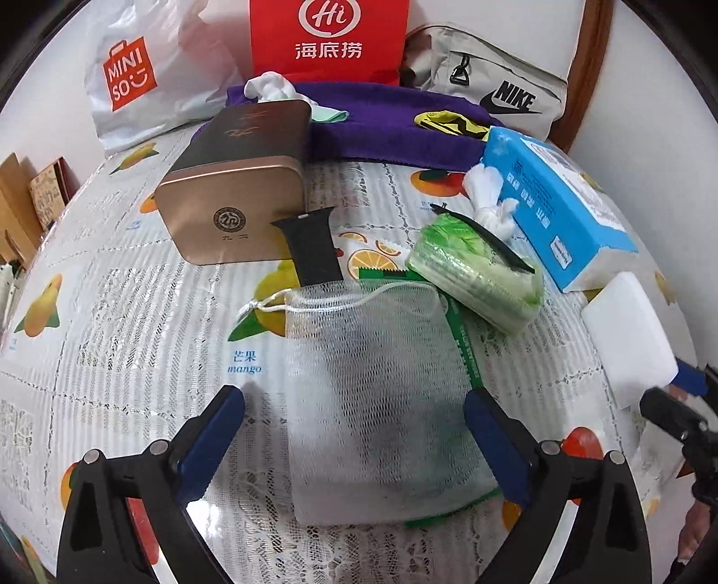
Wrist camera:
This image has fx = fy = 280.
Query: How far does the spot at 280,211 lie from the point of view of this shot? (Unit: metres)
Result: It's 0.129m away.
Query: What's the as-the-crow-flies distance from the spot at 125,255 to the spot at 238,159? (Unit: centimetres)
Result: It comes to 12.8cm.
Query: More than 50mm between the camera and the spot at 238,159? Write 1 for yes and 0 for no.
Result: 1
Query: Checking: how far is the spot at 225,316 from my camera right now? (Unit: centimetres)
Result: It's about 13.4cm away.
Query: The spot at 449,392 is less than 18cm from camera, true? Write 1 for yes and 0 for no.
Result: 1
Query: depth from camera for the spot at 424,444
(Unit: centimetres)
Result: Approximately 10.3cm.
